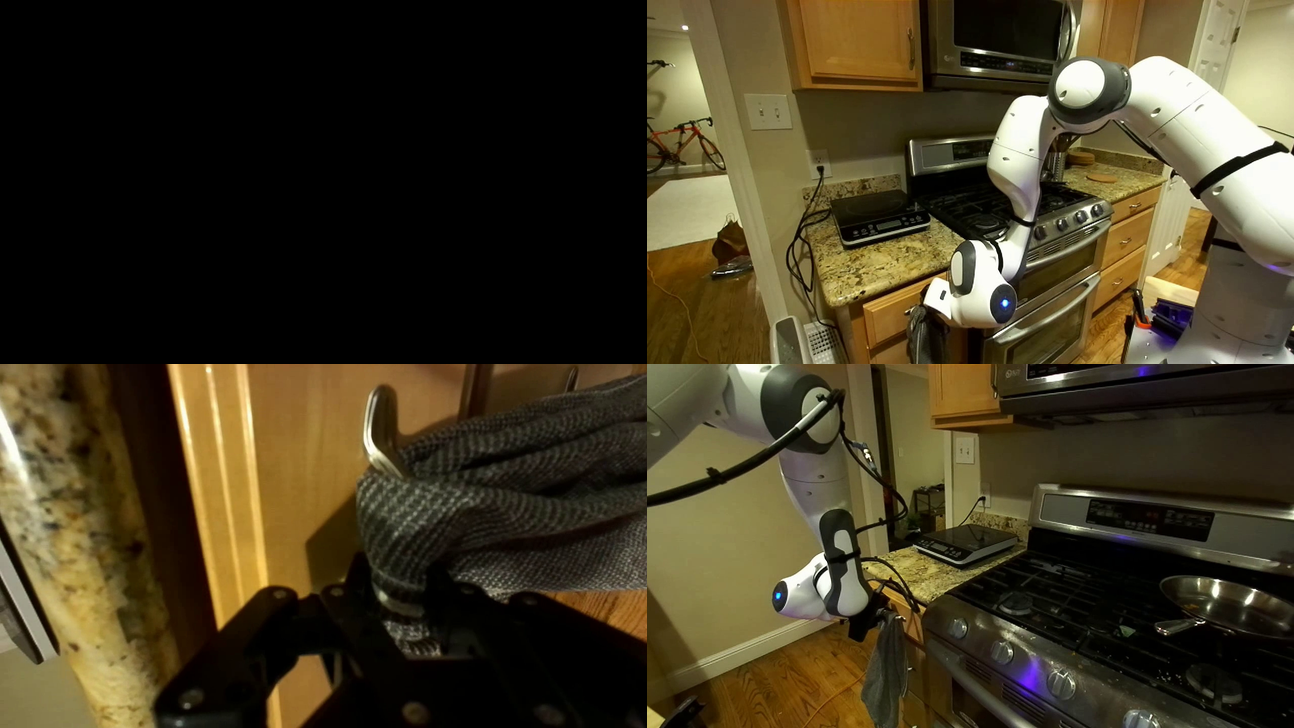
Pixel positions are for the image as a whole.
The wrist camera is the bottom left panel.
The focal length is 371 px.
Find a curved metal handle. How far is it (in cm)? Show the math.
Pixel: (380, 424)
Opposite edges: (373, 389), (389, 474)
Size in pixels = sqrt((389 - 373)^2 + (474 - 389)^2) = 86 px
Real size: about 3.1 cm
Distance = focal length * real size / size in pixels = 371 * 3.1 / 86 = 13.4 cm
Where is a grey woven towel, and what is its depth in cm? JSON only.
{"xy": [419, 515], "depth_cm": 13.4}
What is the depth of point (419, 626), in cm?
14.7
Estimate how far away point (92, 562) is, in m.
0.107
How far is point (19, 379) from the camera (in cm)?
8.3
